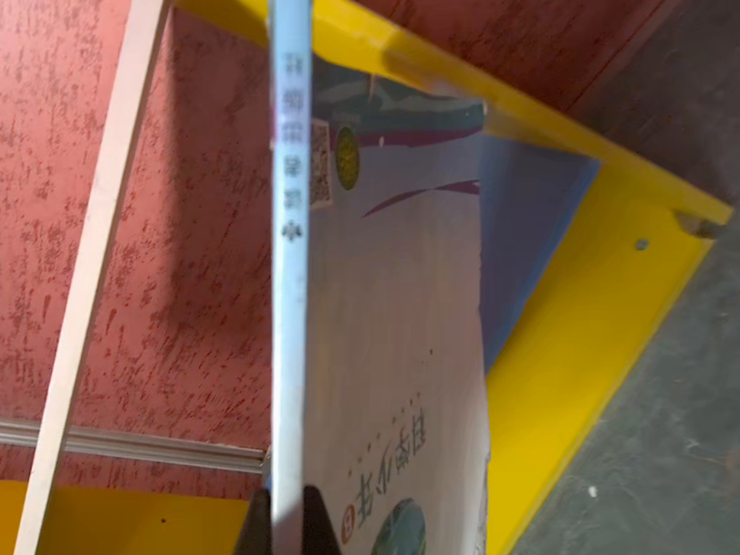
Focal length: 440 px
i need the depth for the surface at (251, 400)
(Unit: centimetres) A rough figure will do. 82 centimetres
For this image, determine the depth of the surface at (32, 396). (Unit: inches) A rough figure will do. 27 inches
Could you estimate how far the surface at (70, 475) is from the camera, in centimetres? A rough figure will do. 75 centimetres
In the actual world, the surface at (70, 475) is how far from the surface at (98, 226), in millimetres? 803 millimetres
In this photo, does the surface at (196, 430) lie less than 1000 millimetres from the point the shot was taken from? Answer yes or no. yes
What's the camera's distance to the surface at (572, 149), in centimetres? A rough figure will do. 29 centimetres
